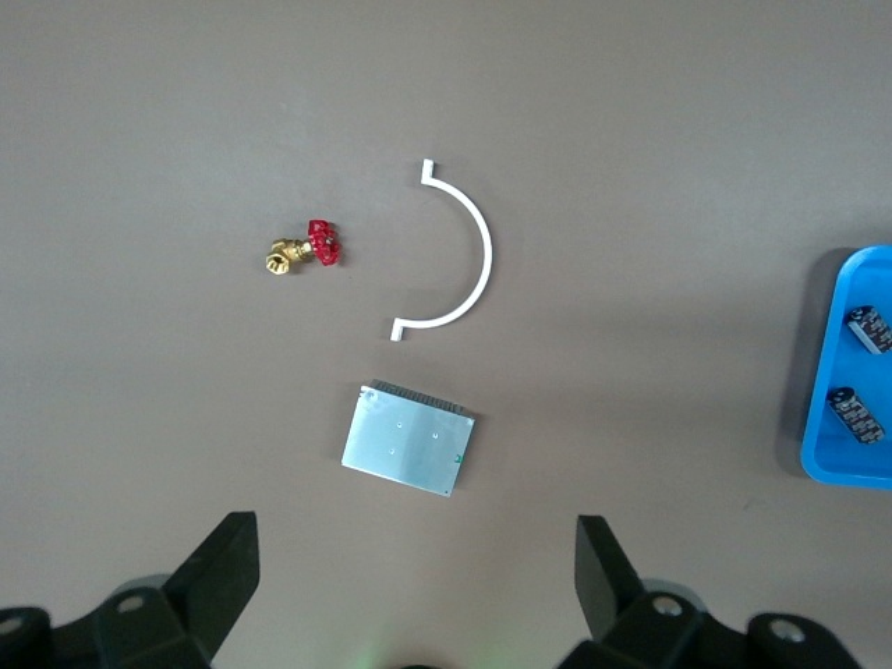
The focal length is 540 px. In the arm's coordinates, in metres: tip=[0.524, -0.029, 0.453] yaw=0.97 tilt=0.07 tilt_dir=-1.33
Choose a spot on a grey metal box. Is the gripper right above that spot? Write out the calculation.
Grey metal box: at (409, 442)
Spot straight below the gripper: (461, 338)
Gap right in the image ≈ -0.059 m
Gap up in the image ≈ -0.113 m
Image right, in the arm's axes = (cos(yaw), sin(yaw)) = (cos(0.97), sin(0.97)) = (0.565, 0.825)
Image up, in the arm's axes = (-sin(yaw), cos(yaw)) = (-0.825, 0.565)
Move = gap right × image right + gap up × image up = -0.059 × (0.565, 0.825) + (-0.113) × (-0.825, 0.565) = (0.060, -0.113) m
Target = tip + move = (0.524, -0.029) + (0.060, -0.113) = (0.584, -0.142) m
Length of the move = √(0.060² + (-0.113)²) = 0.128 m
Lined up (within 0.02 m)? 0.128 ≥ 0.02, so no
